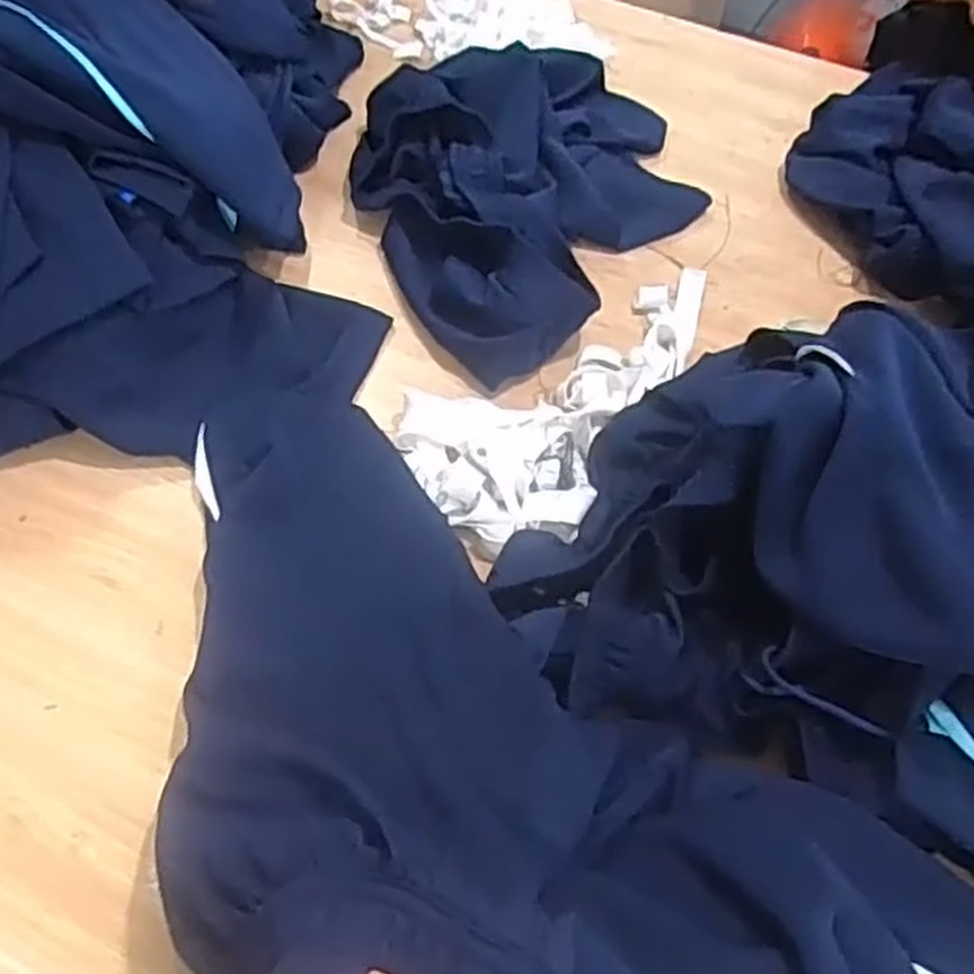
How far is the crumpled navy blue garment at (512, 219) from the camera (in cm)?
79.9
